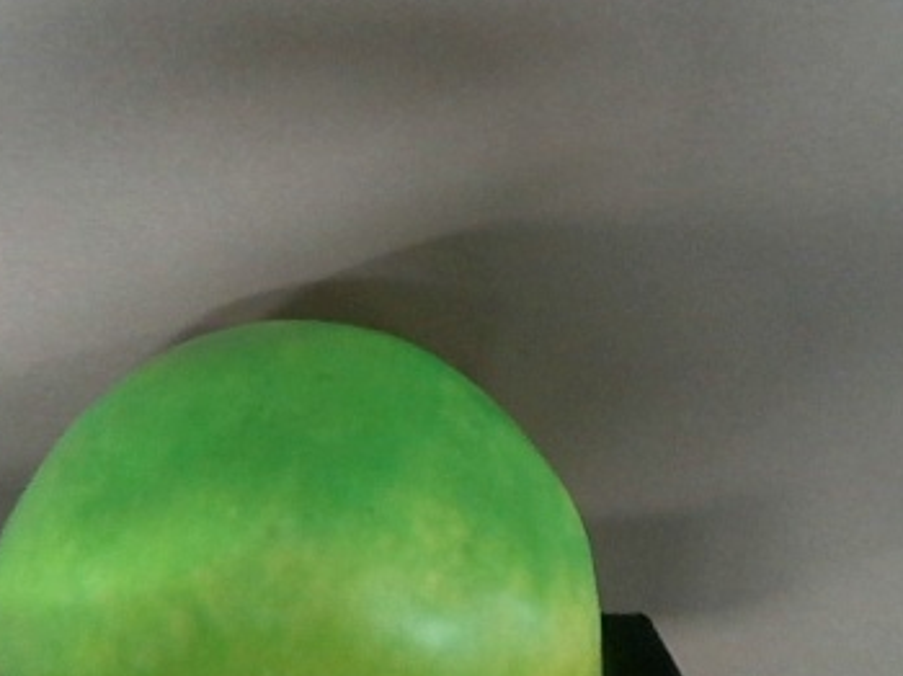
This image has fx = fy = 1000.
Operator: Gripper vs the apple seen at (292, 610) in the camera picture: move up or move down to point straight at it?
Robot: up
